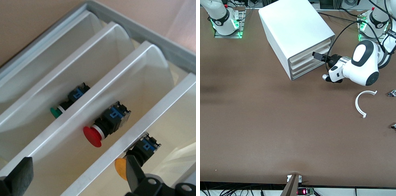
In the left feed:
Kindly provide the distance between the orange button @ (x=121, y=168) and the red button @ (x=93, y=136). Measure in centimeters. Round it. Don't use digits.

six centimetres

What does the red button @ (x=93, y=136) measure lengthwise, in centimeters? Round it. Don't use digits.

four centimetres

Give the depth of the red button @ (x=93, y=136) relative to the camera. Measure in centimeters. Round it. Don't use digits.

twenty-four centimetres

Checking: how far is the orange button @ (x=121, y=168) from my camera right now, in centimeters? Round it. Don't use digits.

twenty-three centimetres

